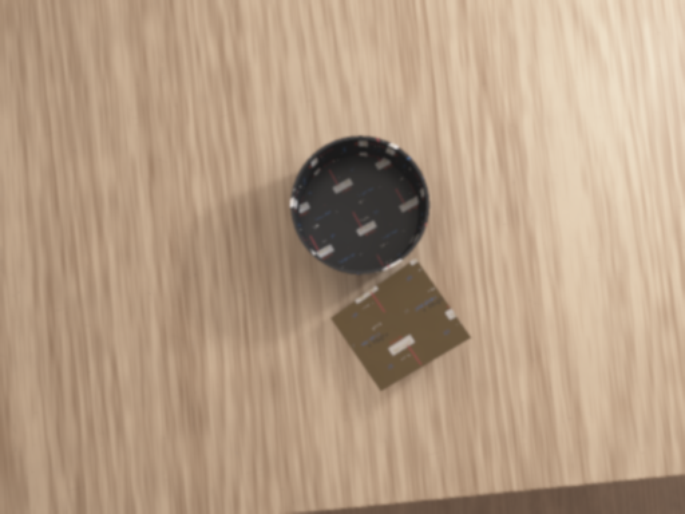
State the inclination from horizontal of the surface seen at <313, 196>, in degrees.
1 degree.
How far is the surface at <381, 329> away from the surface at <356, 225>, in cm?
11.9 cm.
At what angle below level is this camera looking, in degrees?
86 degrees.
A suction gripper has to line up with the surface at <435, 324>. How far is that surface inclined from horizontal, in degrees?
38 degrees.
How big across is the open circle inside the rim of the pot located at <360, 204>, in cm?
13.4 cm.
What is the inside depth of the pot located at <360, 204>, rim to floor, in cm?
7.4 cm.
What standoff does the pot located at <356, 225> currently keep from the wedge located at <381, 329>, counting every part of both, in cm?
0.6 cm.
